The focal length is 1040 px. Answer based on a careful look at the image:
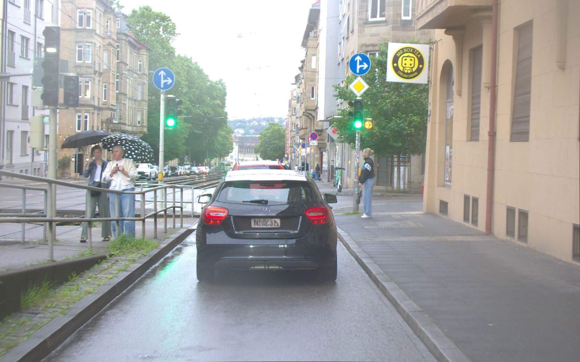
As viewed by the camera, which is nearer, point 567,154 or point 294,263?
point 294,263

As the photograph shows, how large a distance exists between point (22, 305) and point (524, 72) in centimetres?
1137

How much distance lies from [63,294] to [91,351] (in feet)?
7.02

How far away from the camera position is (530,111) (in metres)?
17.5

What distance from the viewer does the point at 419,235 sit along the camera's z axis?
1979 centimetres

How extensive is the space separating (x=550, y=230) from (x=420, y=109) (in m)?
30.2

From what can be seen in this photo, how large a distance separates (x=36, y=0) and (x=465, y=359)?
74646mm

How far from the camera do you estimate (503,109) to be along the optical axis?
63.0 ft

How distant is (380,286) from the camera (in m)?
13.0

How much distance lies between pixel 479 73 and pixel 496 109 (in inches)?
88.5

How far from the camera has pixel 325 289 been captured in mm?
12558

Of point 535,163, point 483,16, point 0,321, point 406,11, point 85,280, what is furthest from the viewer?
point 406,11

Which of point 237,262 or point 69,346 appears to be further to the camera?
point 237,262

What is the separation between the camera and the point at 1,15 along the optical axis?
68013 mm

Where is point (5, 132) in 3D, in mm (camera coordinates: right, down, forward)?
(-19094, -3019, 70010)

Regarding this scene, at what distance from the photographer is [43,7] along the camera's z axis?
78647 mm

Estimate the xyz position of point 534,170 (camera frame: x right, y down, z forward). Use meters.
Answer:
(4.03, -0.12, 16.94)

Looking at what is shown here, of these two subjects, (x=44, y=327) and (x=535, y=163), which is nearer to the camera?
(x=44, y=327)

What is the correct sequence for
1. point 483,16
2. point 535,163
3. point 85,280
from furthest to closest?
point 483,16
point 535,163
point 85,280

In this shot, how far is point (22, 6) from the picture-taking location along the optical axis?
239 ft

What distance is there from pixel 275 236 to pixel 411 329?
3.14 m

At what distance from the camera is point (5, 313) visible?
8.65m

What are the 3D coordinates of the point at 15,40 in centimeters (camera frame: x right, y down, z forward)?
(-1864, -935, 7092)
